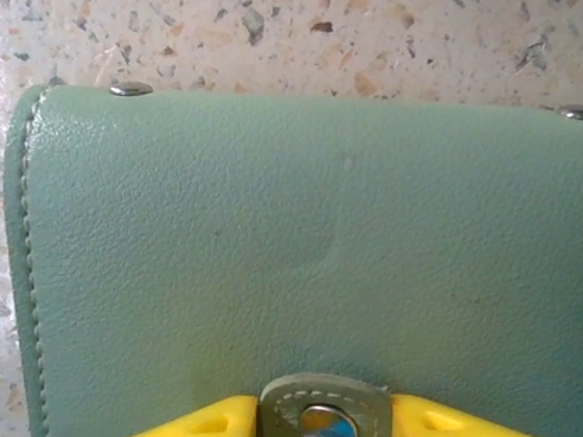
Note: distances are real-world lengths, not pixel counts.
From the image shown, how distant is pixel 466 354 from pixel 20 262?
69 millimetres

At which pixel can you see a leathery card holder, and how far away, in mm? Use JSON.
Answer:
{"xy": [342, 285], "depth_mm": 81}

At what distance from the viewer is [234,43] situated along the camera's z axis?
0.096m

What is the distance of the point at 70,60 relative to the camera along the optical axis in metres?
0.097

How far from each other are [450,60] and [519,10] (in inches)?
0.58

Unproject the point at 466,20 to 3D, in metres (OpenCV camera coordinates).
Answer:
(0.031, -0.035, 0.094)

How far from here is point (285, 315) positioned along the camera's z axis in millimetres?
83

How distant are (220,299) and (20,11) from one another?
0.062 metres

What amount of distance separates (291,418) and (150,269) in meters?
0.031

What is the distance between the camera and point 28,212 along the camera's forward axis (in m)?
0.082

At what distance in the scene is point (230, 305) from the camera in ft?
0.272

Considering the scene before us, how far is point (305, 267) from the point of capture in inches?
3.18

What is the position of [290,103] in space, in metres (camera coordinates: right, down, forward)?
(0.000, -0.017, 0.081)

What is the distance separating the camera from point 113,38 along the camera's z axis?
0.316 ft

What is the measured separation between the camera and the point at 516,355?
0.265 feet
